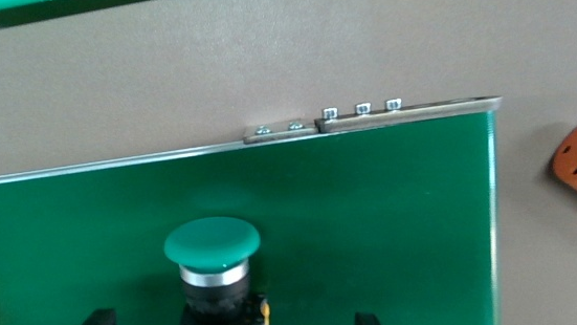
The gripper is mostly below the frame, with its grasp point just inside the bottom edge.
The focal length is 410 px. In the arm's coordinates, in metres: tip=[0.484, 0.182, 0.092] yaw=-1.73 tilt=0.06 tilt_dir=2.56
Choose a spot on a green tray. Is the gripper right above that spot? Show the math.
Green tray: pixel (373, 219)
Spot straight below the gripper: (241, 306)
Offset right in the picture ≈ 0.059 m
Offset up in the picture ≈ 0.036 m
Picture right, in the arm's axes = (cos(yaw), sin(yaw)) = (cos(-1.73), sin(-1.73)) = (-0.159, -0.987)
Picture up, in the arm's axes = (-sin(yaw), cos(yaw)) = (0.987, -0.159)
Move = offset right × picture right + offset up × picture up = 0.059 × (-0.159, -0.987) + 0.036 × (0.987, -0.159) = (0.026, -0.064) m
Target = tip + move = (0.484, 0.182) + (0.026, -0.064) = (0.510, 0.118) m
Length of the move = √(0.026² + (-0.064)²) = 0.069 m
Lined up (within 0.02 m)? 0.069 ≥ 0.02, so no
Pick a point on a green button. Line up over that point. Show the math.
Green button: pixel (207, 245)
Spot straight below the gripper: (241, 306)
Offset right in the picture ≈ -0.014 m
Offset up in the picture ≈ 0.027 m
Picture right, in the arm's axes = (cos(yaw), sin(yaw)) = (cos(-1.73), sin(-1.73)) = (-0.159, -0.987)
Picture up, in the arm's axes = (-sin(yaw), cos(yaw)) = (0.987, -0.159)
Move = offset right × picture right + offset up × picture up = -0.014 × (-0.159, -0.987) + 0.027 × (0.987, -0.159) = (0.029, 0.010) m
Target = tip + move = (0.484, 0.182) + (0.029, 0.010) = (0.513, 0.192) m
Length of the move = √(0.029² + 0.010²) = 0.031 m
Lined up to begin with (within 0.02 m)? 0.031 ≥ 0.02, so no
